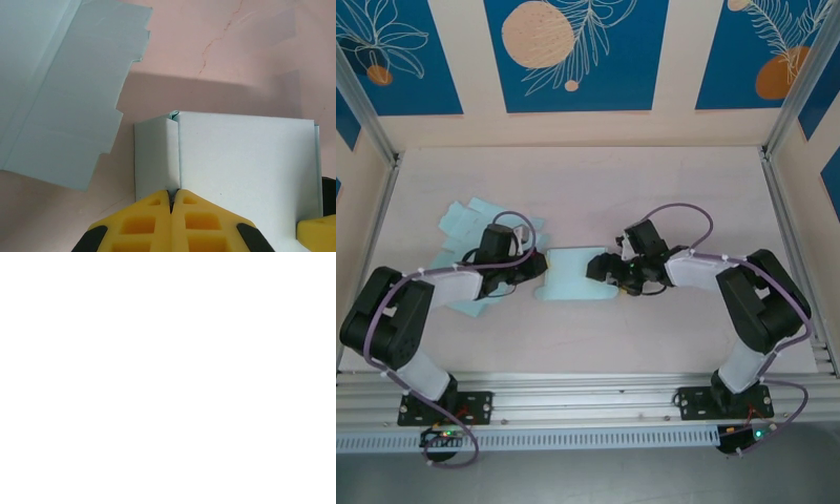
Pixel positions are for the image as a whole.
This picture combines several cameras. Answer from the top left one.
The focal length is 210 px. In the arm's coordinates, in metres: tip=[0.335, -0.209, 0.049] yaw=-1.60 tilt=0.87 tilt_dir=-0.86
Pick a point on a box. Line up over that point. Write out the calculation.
Box: at (246, 168)
Going straight down, the gripper lands at: (138, 192)
Error right in the picture ≈ 0.053 m
Error up in the picture ≈ 0.012 m
Picture right, in the arm's axes = (cos(yaw), sin(yaw)) = (cos(-1.60), sin(-1.60)) = (-0.029, -1.000)
Picture up, in the arm's axes = (-sin(yaw), cos(yaw)) = (1.000, -0.029)
Move = error right × picture right + error up × picture up = 0.053 × (-0.029, -1.000) + 0.012 × (1.000, -0.029) = (0.010, -0.053) m
Target = tip + move = (0.335, -0.209) + (0.010, -0.053) = (0.345, -0.262) m
Length of the move = √(0.010² + (-0.053)²) = 0.054 m
Lined up before moving (within 0.02 m)? 0.054 ≥ 0.02, so no
